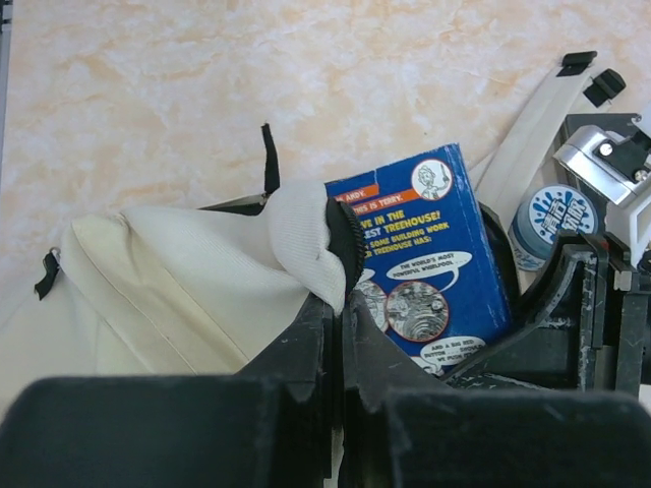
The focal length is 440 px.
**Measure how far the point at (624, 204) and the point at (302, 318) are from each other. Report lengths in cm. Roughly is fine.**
19

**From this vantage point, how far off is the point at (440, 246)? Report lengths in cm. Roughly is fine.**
25

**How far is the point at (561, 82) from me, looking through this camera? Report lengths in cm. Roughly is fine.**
50

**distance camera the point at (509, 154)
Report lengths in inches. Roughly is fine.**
19

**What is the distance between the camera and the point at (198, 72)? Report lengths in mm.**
506

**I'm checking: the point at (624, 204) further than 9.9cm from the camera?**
Yes

